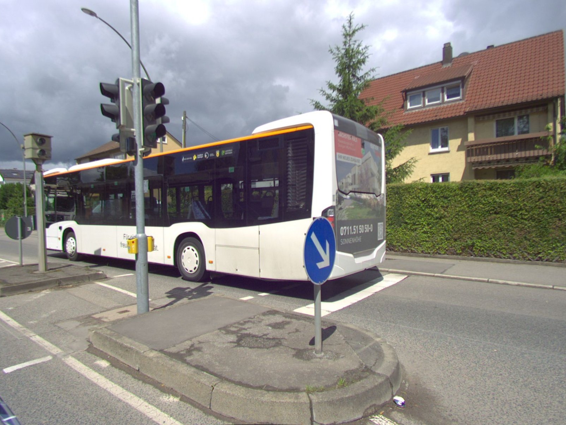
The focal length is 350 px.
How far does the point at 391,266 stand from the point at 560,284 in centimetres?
330

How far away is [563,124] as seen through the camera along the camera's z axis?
17.3 m

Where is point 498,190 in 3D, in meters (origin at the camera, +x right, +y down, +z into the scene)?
(5.34, -0.53, 9.17)

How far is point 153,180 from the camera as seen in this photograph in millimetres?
9512

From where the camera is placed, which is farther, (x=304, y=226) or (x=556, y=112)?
(x=556, y=112)

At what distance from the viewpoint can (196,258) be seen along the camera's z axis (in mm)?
7166

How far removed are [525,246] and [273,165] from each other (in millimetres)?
6362

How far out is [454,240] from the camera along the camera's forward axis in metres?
9.84

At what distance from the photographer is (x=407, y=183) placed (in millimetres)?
7043

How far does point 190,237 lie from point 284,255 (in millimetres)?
2477

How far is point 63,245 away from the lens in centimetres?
1096

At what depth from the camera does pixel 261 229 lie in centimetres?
617

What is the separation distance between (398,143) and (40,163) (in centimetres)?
780

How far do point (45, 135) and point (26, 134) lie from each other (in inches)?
14.5

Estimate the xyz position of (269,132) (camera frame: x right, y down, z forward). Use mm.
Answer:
(-252, -1347, 6125)

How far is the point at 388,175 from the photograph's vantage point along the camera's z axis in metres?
6.16

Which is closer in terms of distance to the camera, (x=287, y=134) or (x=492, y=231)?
(x=287, y=134)

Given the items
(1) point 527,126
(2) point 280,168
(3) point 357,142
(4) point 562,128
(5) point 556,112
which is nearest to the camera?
(3) point 357,142

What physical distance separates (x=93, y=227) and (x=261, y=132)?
636 cm

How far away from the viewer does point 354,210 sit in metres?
5.20

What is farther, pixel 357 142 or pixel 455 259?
pixel 455 259

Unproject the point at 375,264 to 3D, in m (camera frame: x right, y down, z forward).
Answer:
(1.43, 0.78, 5.60)

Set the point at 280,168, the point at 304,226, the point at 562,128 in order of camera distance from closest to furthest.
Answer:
the point at 304,226
the point at 280,168
the point at 562,128
